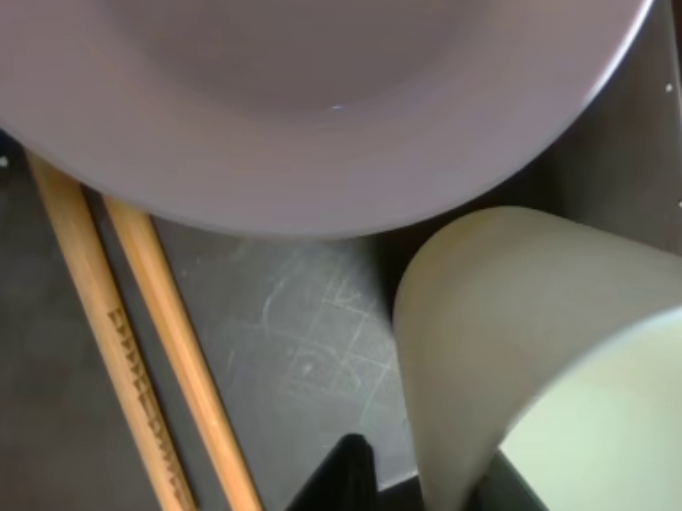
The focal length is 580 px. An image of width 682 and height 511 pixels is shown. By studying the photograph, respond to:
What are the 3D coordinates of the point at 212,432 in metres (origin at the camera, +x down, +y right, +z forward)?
(0.046, -0.033, 0.155)

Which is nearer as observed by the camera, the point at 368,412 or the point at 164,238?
the point at 164,238

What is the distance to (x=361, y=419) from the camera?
16.6 cm

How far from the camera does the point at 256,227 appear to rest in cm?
9.3

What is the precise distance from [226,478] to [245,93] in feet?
0.33

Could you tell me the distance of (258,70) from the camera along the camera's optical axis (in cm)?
13.1

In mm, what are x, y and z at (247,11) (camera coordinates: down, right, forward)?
(-53, -20, 128)

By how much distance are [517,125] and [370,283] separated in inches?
2.65

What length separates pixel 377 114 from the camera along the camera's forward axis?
0.13 metres

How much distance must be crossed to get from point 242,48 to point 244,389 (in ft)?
0.28

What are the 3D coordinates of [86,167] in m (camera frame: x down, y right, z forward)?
(-0.013, -0.037, 0.089)

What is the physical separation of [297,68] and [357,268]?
0.05m

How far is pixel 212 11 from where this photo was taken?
0.416 feet

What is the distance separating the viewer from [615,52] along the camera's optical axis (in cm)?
8.8

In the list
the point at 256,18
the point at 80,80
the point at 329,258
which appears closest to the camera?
the point at 80,80

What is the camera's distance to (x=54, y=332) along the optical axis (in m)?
0.15

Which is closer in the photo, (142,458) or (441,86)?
(441,86)

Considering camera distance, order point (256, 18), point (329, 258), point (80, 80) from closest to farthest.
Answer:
point (80, 80) → point (256, 18) → point (329, 258)

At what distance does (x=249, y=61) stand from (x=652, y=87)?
0.335ft

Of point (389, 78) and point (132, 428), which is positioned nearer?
point (389, 78)

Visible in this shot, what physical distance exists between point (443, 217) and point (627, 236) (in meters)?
0.06

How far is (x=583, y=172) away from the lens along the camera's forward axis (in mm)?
149

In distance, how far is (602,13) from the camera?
0.09m
